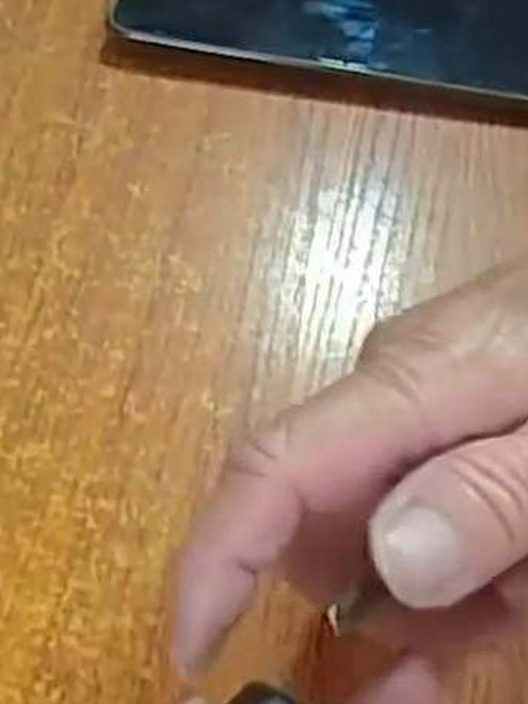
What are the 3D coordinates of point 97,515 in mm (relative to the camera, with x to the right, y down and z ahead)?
(-45, 42, 288)

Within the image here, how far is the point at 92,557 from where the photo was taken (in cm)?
28.2

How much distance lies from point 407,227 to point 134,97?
0.107 m

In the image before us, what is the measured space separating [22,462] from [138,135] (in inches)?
4.73

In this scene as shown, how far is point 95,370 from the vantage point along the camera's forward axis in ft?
1.008

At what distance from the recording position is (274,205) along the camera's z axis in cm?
33.9

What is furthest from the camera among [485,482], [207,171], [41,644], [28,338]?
[207,171]

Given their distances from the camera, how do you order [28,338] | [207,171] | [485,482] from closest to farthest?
[485,482], [28,338], [207,171]

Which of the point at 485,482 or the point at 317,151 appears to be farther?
the point at 317,151

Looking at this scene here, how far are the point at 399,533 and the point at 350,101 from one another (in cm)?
20.6

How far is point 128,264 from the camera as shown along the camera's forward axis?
325 mm

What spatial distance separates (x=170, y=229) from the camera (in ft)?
1.084

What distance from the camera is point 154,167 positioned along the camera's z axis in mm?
342

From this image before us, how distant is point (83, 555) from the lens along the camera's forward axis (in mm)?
282

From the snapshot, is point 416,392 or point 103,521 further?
point 103,521

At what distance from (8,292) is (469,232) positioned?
14.9cm

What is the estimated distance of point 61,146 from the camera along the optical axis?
1.132 ft

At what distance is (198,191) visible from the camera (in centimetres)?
33.8

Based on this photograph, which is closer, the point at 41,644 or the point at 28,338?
the point at 41,644

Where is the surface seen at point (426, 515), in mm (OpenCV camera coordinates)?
(29, 28, 192)

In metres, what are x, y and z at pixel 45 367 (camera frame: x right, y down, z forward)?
(-0.064, 0.004, 0.306)

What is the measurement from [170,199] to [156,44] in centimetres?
6.2

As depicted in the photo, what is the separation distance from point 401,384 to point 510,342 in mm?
23
